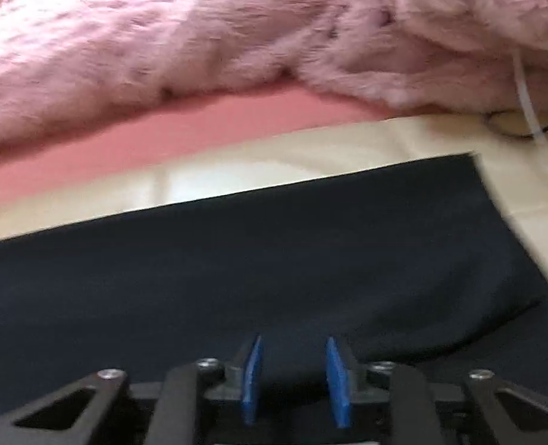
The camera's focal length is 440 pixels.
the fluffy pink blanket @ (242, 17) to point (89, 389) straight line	0.392 m
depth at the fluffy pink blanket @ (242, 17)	0.398 m
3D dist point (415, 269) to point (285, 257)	0.063 m
